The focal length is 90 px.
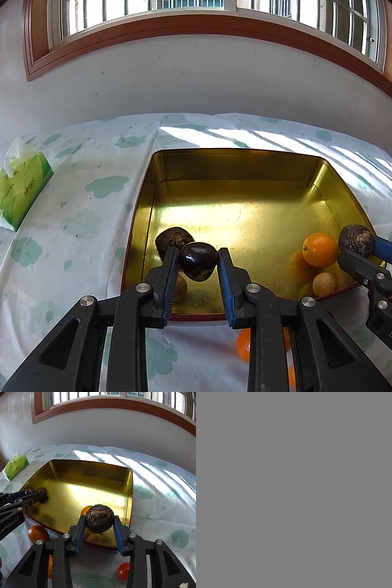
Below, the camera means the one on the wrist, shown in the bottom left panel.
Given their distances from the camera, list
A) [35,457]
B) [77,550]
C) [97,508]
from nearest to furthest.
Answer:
[77,550] → [97,508] → [35,457]

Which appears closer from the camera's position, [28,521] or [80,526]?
[80,526]

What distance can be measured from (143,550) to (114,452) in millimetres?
390

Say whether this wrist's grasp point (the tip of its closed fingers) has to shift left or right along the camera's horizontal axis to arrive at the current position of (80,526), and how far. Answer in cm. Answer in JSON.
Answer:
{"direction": "left", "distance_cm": 2.1}

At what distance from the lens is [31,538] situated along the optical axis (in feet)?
0.353

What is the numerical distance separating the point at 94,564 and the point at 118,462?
31.1 cm

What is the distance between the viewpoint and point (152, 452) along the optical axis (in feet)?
1.500

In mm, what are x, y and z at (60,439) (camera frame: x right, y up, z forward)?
(-294, 399, 612)

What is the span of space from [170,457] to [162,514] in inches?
18.46

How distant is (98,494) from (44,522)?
13.6 cm

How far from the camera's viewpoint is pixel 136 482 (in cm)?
24.7

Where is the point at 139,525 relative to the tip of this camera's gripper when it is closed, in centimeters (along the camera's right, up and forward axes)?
(7.7, -2.6, 3.0)

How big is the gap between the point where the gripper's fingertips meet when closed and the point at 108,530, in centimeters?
4.3

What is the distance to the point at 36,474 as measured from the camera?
8.03 inches

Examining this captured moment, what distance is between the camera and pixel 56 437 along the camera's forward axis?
0.608 meters

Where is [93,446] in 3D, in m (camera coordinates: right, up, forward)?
(-0.022, 0.213, 0.424)

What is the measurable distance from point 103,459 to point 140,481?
161mm

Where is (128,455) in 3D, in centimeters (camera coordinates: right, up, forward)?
(13.0, 14.8, 36.1)

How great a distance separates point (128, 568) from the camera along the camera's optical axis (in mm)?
87

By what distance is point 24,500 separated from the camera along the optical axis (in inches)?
4.49

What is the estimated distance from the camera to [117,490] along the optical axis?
222mm

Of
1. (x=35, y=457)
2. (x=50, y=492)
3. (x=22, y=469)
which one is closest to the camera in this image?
(x=50, y=492)

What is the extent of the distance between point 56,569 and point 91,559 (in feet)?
0.335

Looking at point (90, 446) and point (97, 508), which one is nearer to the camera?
point (97, 508)

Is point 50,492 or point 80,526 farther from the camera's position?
point 50,492

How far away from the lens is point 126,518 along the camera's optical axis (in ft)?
0.531

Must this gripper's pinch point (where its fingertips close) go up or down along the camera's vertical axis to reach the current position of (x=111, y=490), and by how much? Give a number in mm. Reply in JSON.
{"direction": "up", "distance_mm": 41}
